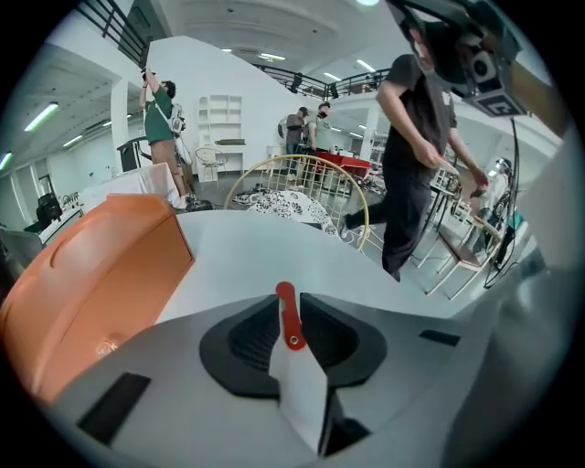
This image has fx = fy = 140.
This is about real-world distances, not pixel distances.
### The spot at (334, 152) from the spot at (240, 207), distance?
Approx. 1.74 meters.

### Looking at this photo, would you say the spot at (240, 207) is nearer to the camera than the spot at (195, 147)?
Yes.

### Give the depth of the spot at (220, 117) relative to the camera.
Approx. 2.11 meters.

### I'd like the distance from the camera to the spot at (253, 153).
Approx. 2.82 meters.

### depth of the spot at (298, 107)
Approx. 2.87 meters.

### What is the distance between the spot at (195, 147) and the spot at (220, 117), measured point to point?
Approx. 0.79 meters.

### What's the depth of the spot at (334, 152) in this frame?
Approx. 2.06 meters.

